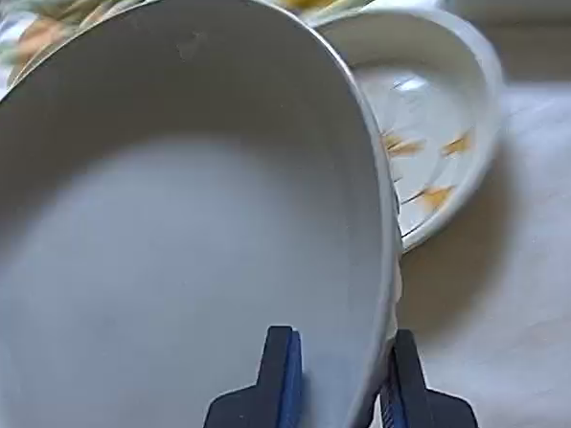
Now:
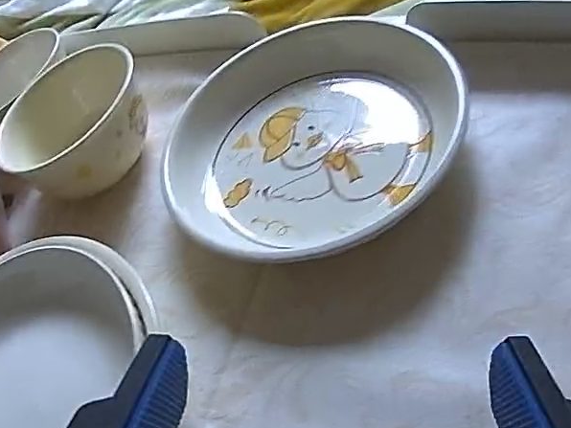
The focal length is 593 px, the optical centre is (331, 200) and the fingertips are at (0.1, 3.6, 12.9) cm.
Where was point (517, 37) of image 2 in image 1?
[558, 21]
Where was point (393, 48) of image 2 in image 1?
[424, 39]
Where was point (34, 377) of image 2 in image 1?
[82, 380]
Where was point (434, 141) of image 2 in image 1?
[473, 139]
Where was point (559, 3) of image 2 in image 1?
out of view
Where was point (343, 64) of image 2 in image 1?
[374, 55]
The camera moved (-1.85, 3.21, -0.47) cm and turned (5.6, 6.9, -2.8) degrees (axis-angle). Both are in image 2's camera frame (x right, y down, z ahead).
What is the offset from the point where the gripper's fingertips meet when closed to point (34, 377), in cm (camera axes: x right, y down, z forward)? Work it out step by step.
In image 1: (82, 380)
Lens distortion: noticeable, but triangulation still works here
Without the rotation = (82, 380) rotated by (-5.6, -6.9, 2.8) degrees = (-29, 444)
Shift in y = 444 - 377 = 67 px
Pixels from centre = 444 - 200 = 244 px
Depth = (focal length * move down - pixels from centre * move ahead) / shift = (593 * 3.21 - 244 * (-0.47)) / 67 = (1903.53 - (-114.68)) / 67 = 2018.21 / 67 = 30.1 cm
Right of the camera: about -17.2 cm
Down from the camera: about 10.3 cm
Offset = (right, down, depth) - fingertips = (-17.2, 10.3, 30.1) - (0.1, 3.6, 12.9) = (-17.3, 6.7, 17.2) cm
Between the fingers? no
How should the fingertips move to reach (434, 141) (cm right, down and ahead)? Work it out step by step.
In image 1: (473, 139)
Lens distortion: small
Without the rotation = (473, 139) rotated by (-5.6, -6.9, 2.8) degrees = (400, 203)
Shift in y = 203 - 141 = 62 px
Pixels from centre = 203 - 200 = 3 px
Depth = (focal length * move down - pixels from centre * move ahead) / shift = (593 * 3.21 - 3 * (-0.47)) / 62 = (1903.53 - (-1.41)) / 62 = 1904.94 / 62 = 30.7 cm
Right of the camera = (x - centre x) * depth / focal length = (434 - 331) * 30.7 / 593 = 5.3 cm
Down from the camera = (y - centre y) * depth / focal length = (141 - 200) * 30.7 / 593 = -3.1 cm
Offset = (right, down, depth) - fingertips = (5.3, -3.1, 30.7) - (0.1, 3.6, 12.9) = (5.2, -6.7, 17.8) cm
Between the fingers? no
